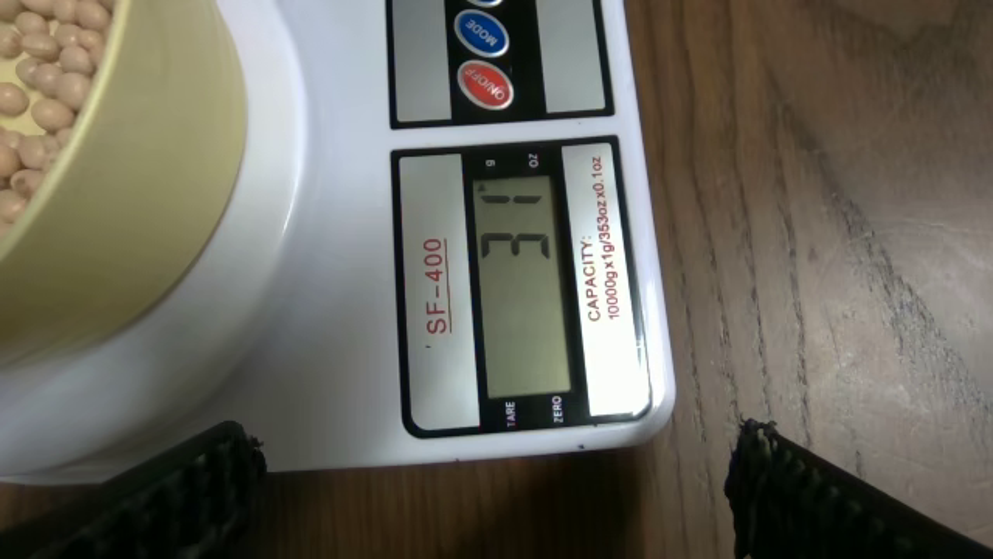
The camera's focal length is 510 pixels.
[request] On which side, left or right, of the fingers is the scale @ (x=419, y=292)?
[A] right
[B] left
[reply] [B] left
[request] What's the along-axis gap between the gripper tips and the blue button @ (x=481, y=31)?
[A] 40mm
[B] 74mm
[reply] [B] 74mm
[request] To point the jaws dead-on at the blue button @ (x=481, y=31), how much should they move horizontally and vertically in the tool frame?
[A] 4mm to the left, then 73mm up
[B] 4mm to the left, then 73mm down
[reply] [A] 4mm to the left, then 73mm up
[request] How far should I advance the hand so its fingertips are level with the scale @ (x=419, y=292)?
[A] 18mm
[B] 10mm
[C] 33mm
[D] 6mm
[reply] [C] 33mm
